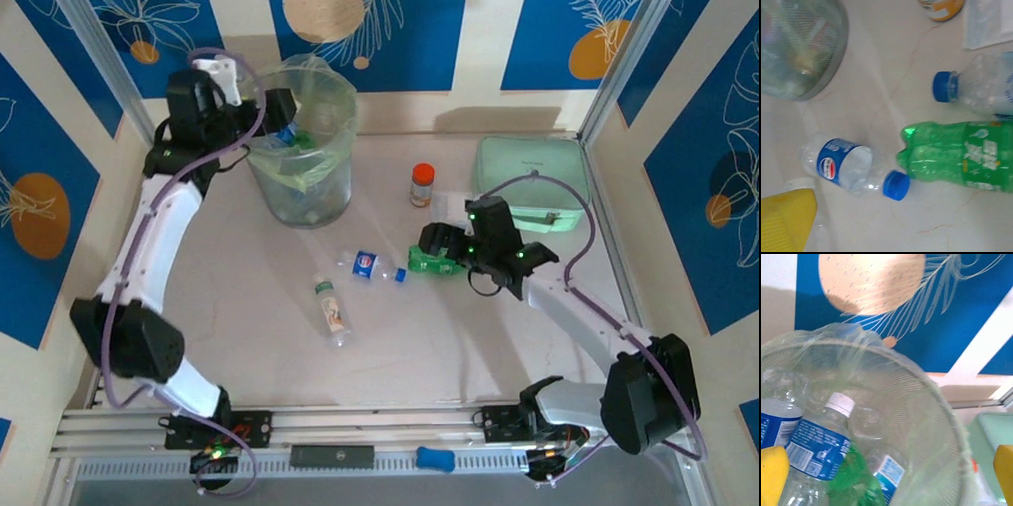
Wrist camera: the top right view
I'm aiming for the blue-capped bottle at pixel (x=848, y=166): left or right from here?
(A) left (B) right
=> (A)
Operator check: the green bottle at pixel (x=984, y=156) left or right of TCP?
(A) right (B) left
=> (A)
